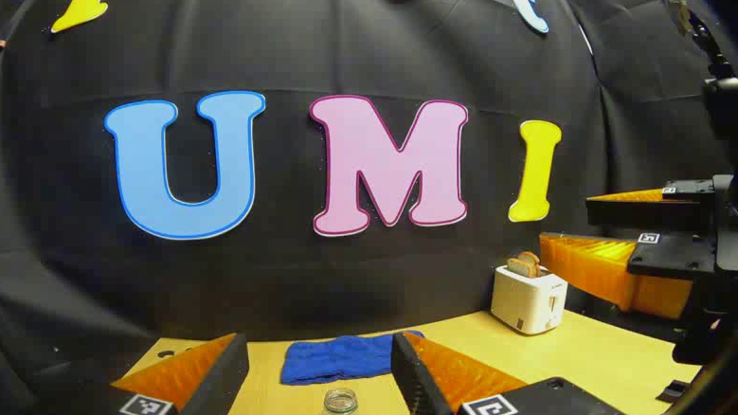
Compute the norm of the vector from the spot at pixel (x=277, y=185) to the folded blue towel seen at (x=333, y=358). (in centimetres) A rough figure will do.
The actual distance between the spot at pixel (x=277, y=185) and the folded blue towel seen at (x=333, y=358) is close to 43 cm.
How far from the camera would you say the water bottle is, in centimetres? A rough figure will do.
The camera can't see the water bottle from here.
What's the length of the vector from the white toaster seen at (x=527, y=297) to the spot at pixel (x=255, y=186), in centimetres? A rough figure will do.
The direct distance between the white toaster seen at (x=527, y=297) and the spot at pixel (x=255, y=186) works out to 66 cm.
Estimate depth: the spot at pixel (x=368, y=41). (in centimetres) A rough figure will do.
The camera is separated from the spot at pixel (x=368, y=41) by 55 cm.
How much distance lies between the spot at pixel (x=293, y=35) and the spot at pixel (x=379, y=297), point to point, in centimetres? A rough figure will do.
Between the spot at pixel (x=293, y=35) and the spot at pixel (x=379, y=297), the distance is 65 cm.
